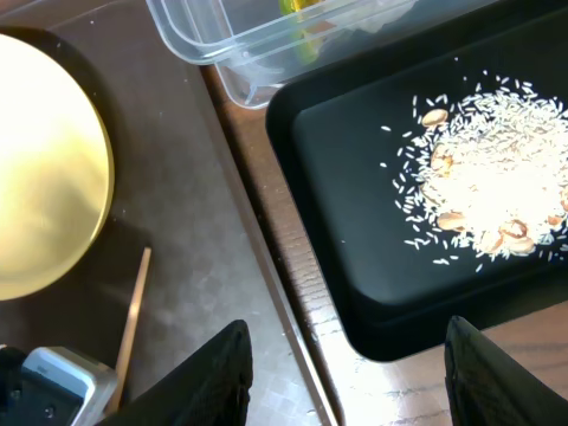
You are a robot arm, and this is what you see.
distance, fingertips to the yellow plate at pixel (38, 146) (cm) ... 29.9
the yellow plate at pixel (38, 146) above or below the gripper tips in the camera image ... above
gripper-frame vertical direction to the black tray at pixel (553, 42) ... up
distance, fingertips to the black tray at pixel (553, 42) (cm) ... 27.1
